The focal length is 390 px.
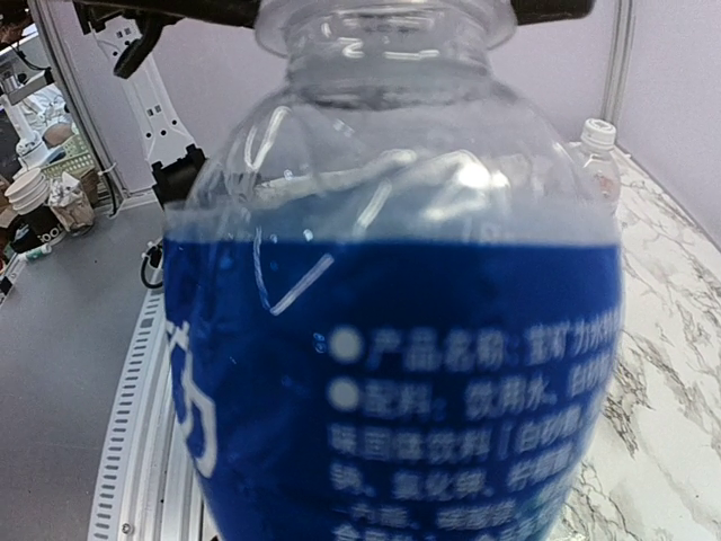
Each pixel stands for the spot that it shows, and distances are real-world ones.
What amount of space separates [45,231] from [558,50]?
1039 millimetres

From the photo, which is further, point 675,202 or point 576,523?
point 675,202

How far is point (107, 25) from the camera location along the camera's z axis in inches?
12.55

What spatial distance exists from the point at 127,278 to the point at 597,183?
1.978ft

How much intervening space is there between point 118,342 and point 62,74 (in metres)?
0.492

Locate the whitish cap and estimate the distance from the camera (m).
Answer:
[597,132], 0.272 m

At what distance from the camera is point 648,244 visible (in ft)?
1.415

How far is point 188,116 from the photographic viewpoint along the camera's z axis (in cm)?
62.7

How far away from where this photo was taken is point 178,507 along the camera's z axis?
28.0 cm

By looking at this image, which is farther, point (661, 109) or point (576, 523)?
point (661, 109)

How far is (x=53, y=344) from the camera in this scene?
1.429ft

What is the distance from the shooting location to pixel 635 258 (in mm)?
417

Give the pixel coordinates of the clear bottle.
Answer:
(594,162)

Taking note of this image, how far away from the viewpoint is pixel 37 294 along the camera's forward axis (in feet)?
1.704

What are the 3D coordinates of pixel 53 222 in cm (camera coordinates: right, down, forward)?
(-57.5, -8.7, 59.7)

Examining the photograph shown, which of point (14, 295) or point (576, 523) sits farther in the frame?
point (14, 295)

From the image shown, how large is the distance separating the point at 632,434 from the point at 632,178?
18.48 inches

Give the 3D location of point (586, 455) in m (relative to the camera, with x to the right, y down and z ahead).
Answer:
(0.203, 0.162, 0.266)

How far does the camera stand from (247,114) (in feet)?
2.112
